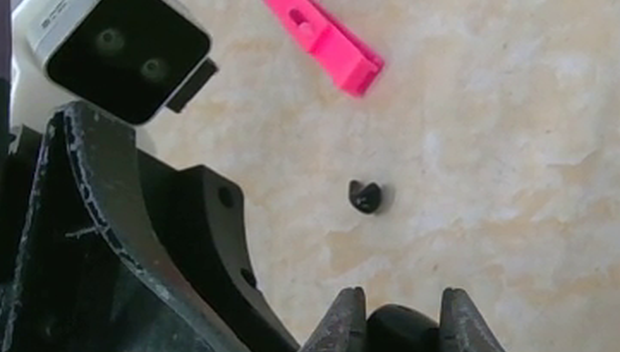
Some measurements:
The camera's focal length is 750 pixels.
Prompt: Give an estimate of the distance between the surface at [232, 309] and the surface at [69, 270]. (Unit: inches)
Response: 1.7 inches.

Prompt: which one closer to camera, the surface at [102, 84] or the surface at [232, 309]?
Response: The surface at [232, 309].

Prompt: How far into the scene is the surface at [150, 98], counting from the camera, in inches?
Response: 10.3 inches.

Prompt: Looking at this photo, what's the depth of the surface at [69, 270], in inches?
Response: 7.9 inches.

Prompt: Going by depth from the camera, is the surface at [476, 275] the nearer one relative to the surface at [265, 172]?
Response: Yes.

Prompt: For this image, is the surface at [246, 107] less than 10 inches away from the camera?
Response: No.

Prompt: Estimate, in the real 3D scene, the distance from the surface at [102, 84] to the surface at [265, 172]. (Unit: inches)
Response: 10.6 inches.

